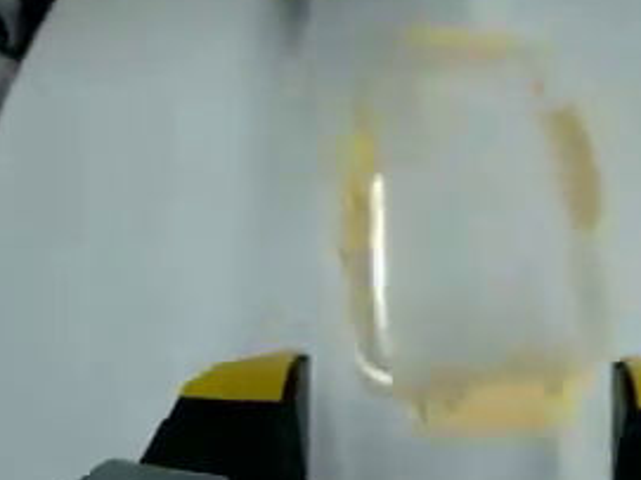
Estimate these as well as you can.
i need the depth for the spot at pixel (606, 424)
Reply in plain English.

17.1cm, roughly.

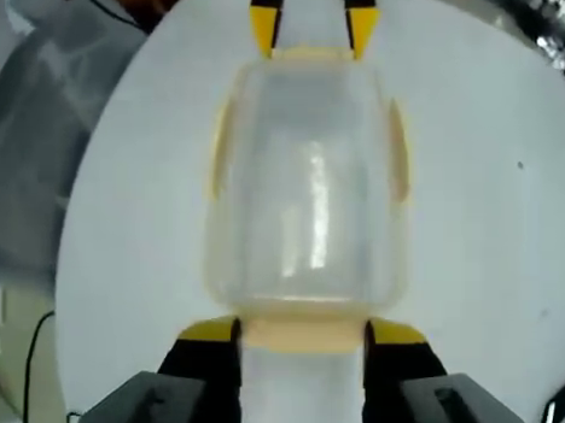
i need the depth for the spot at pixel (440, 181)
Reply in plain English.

22.8cm, roughly.

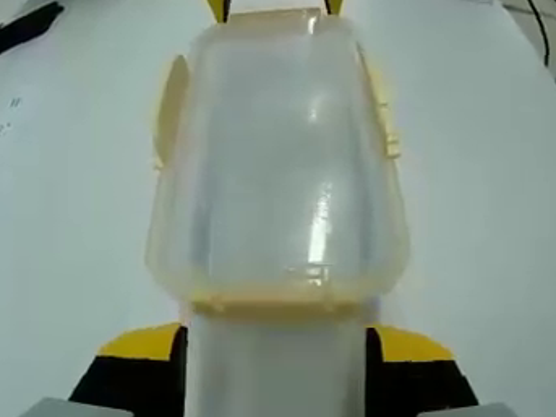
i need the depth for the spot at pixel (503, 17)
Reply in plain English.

29.6cm, roughly.

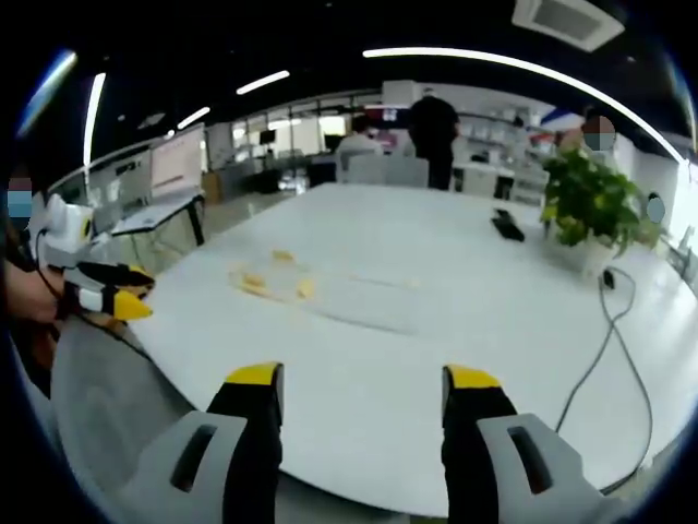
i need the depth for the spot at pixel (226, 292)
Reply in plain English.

40.1cm, roughly.

